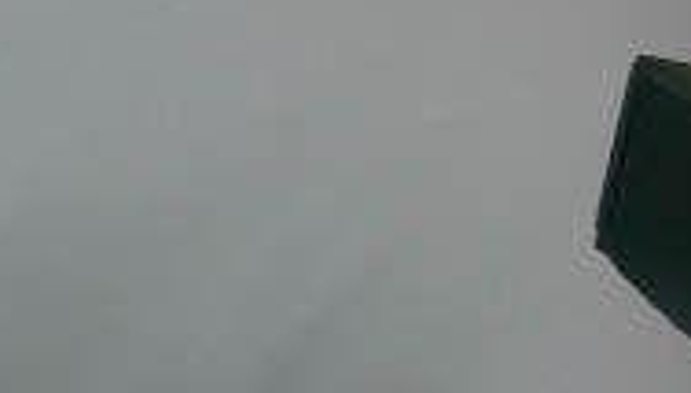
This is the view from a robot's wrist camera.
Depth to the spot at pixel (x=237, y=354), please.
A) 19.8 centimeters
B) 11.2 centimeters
A) 19.8 centimeters
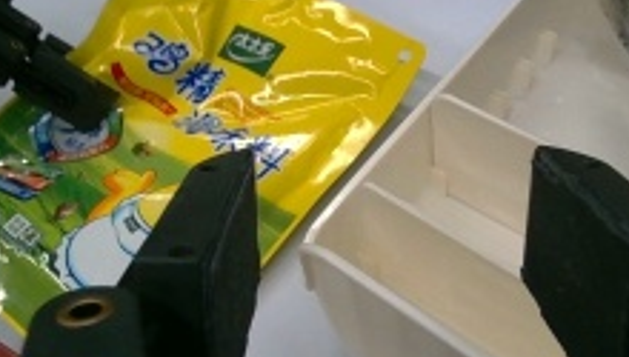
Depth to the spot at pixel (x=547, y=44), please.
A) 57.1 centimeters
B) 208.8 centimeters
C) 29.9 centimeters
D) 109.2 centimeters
C) 29.9 centimeters
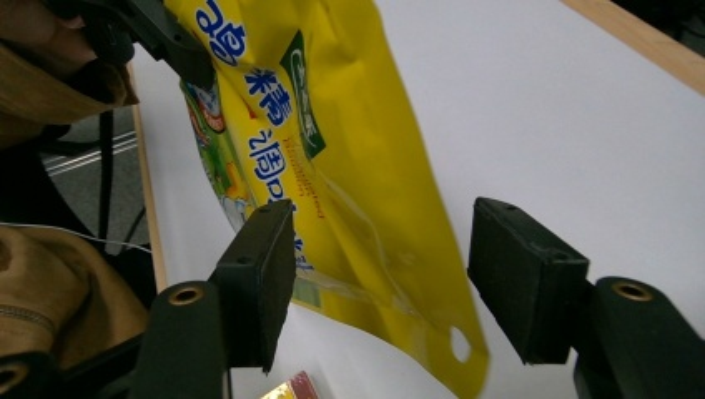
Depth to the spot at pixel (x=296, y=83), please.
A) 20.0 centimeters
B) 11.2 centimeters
B) 11.2 centimeters
